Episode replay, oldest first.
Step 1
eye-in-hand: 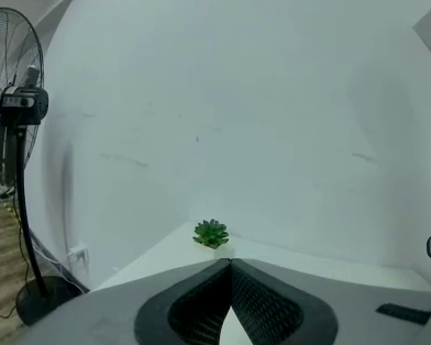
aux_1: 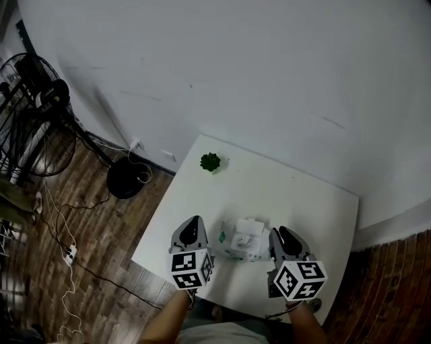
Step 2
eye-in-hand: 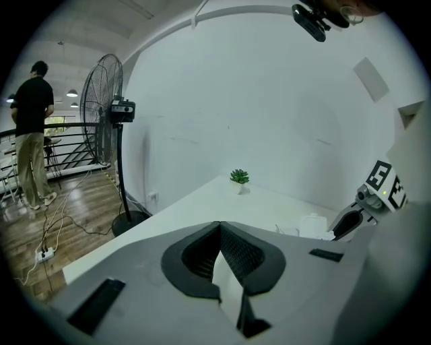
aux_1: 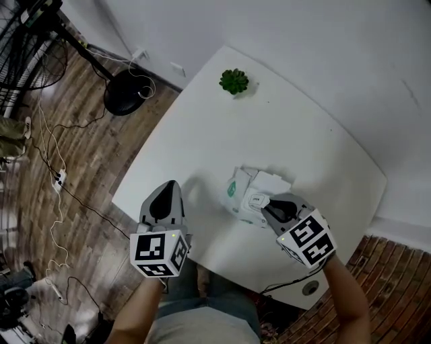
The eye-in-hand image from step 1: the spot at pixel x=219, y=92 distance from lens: 45.0 cm.
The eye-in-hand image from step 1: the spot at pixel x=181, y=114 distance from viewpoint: 48.7 cm.
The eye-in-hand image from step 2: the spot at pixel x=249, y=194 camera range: 38.1 cm.
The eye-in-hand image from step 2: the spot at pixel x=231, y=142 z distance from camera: 50.0 cm.
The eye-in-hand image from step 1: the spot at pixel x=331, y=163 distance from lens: 36.9 cm.
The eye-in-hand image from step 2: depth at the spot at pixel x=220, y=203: 28.4 cm.
